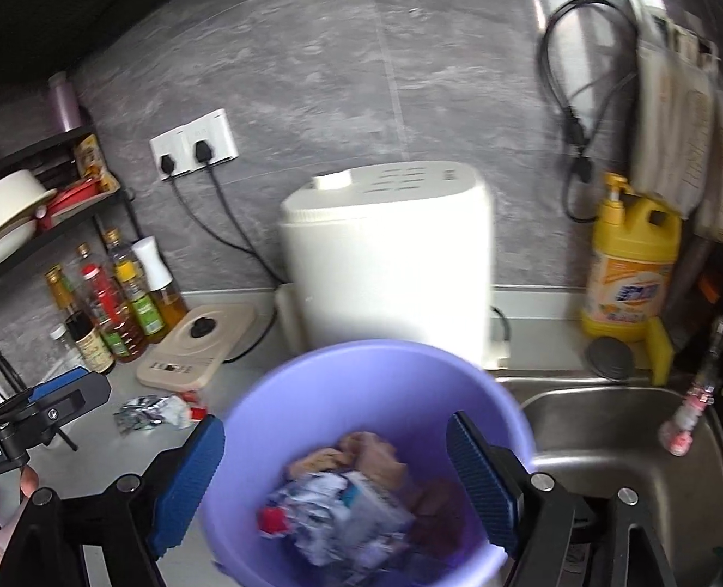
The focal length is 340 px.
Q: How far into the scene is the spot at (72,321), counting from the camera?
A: 47.0 centimetres
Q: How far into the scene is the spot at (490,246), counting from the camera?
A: 28.4 centimetres
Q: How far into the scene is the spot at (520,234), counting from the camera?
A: 44.5 centimetres
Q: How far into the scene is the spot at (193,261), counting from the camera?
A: 61.5 centimetres
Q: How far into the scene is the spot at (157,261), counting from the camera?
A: 56.3 centimetres
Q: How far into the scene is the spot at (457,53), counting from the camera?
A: 33.5 centimetres
